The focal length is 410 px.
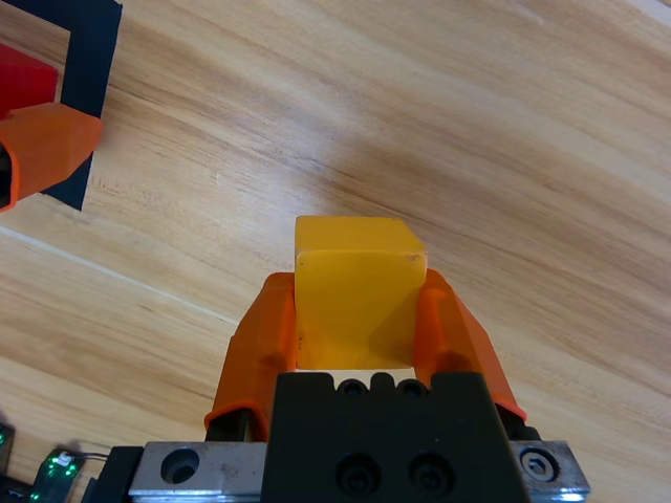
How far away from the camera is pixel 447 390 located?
0.078 meters

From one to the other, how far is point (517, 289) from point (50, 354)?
0.921ft

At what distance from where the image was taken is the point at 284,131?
19.3 centimetres

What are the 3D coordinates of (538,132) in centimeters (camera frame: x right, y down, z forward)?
(9.3, -5.8, 18.6)

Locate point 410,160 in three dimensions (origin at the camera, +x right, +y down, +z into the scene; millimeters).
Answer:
(36, -47, 195)

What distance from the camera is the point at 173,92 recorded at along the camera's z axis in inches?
7.47

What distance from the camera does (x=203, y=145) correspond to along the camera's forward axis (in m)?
0.198

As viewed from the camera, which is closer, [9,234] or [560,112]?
[560,112]

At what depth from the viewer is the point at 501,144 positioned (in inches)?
7.46

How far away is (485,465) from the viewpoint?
0.064m

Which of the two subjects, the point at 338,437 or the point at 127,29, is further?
the point at 127,29

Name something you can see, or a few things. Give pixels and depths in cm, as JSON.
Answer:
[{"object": "yellow cube", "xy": [356, 288], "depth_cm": 12.5}]

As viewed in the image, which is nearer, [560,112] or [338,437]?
[338,437]

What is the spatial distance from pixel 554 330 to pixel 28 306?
304 millimetres

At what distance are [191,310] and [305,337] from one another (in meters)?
0.128

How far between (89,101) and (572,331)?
27.6 cm

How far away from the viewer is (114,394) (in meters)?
0.264

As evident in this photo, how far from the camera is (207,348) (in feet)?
0.804
